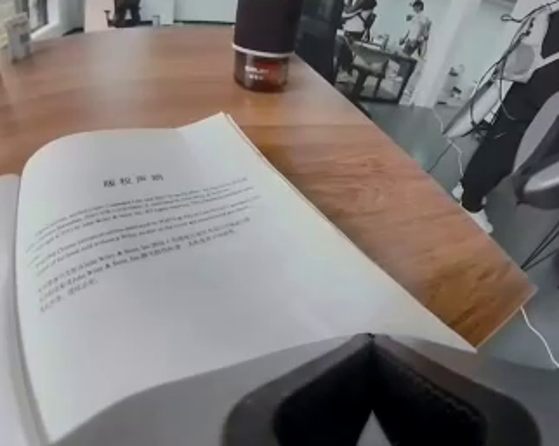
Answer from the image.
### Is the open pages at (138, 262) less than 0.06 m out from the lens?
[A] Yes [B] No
B

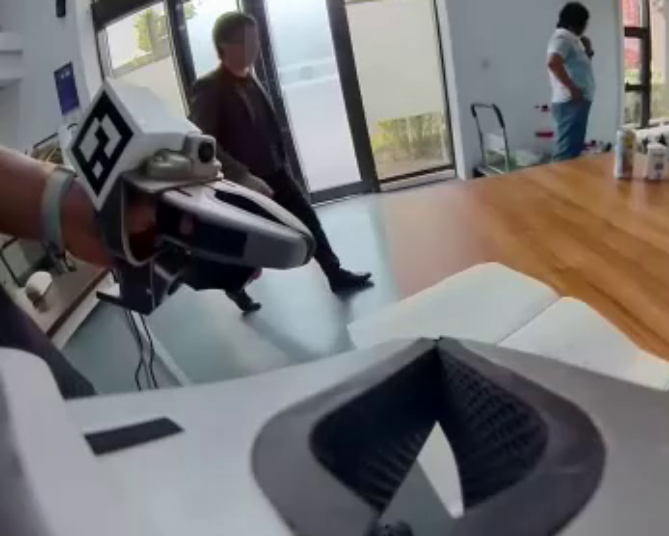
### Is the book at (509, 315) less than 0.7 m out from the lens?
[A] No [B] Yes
B

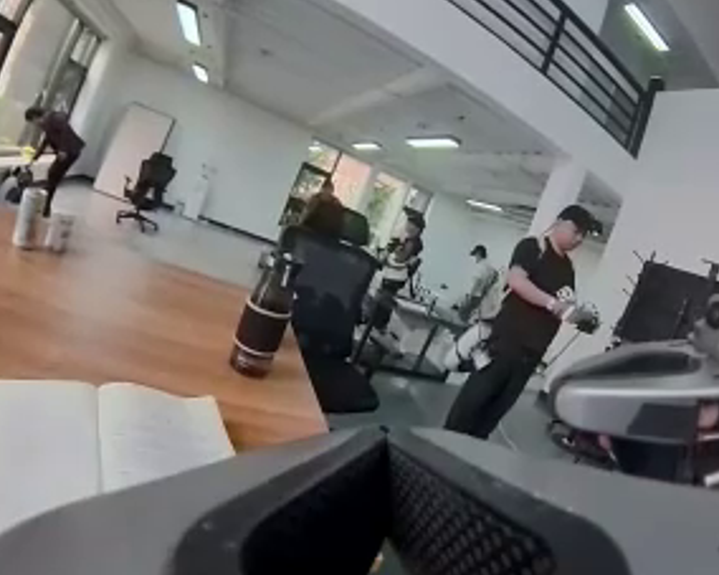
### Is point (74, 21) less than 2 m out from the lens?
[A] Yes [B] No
B

